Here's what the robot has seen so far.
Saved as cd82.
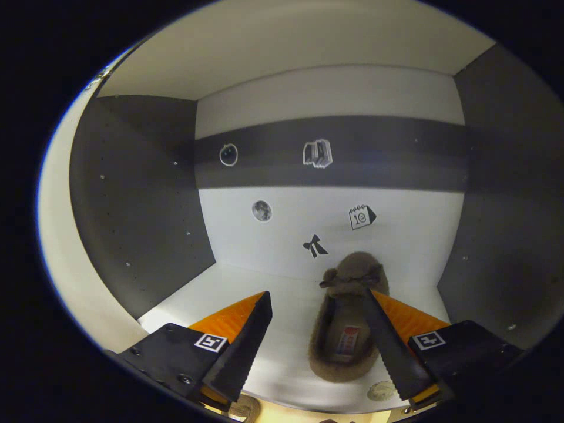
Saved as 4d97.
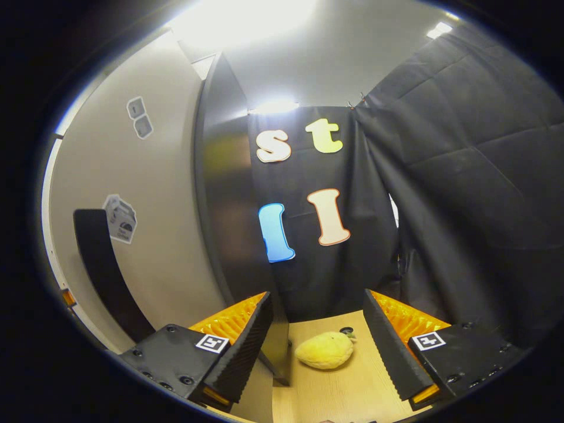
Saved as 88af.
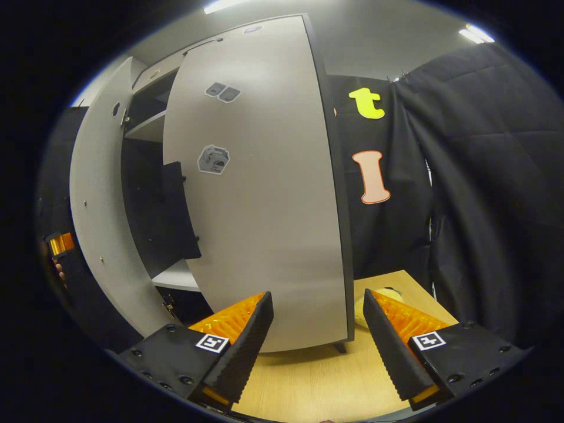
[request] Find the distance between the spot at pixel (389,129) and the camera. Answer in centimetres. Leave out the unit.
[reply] 84.0
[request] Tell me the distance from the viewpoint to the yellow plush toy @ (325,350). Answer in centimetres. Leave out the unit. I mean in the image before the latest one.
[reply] 41.2
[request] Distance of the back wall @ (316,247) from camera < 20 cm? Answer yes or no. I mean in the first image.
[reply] No.
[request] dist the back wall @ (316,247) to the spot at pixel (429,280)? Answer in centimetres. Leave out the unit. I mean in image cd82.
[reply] 22.9
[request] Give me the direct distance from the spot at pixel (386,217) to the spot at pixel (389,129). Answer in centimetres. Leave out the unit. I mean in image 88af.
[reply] 57.8
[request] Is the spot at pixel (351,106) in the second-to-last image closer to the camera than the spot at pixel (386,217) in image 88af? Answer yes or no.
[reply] No.
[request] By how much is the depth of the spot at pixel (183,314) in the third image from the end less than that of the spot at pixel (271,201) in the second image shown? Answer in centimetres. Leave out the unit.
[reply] 65.5
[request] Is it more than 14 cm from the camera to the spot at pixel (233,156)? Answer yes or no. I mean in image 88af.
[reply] Yes.
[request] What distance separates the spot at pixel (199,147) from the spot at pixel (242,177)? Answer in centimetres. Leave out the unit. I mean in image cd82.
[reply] 14.1
